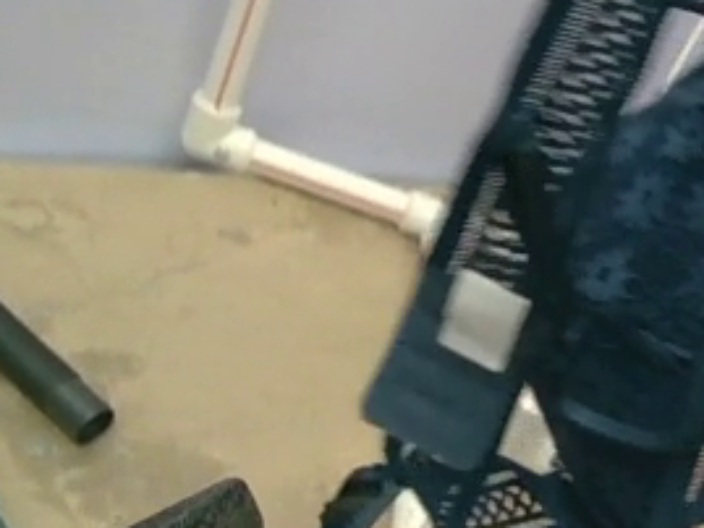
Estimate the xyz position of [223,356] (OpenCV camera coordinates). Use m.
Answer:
(-0.071, 0.056, 0.719)

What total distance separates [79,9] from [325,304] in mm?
239

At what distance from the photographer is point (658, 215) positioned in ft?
0.73

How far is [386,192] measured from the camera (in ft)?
2.90

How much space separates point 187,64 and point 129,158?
83 millimetres

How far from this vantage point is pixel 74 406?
62.5 cm

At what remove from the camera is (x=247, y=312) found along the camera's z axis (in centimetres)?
75.9

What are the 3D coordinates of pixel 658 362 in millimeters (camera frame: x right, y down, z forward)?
(62, 20, 224)

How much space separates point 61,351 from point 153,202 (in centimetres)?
16.4

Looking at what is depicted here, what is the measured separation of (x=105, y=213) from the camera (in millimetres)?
789

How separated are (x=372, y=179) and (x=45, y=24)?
288 mm

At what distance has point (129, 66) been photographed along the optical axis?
82.2 centimetres

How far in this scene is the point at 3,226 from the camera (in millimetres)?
745

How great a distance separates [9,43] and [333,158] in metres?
0.26

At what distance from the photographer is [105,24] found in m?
0.80

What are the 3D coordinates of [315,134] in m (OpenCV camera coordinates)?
(-0.023, -0.100, 0.918)

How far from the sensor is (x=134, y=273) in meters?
0.75

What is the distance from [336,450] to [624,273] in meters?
0.48
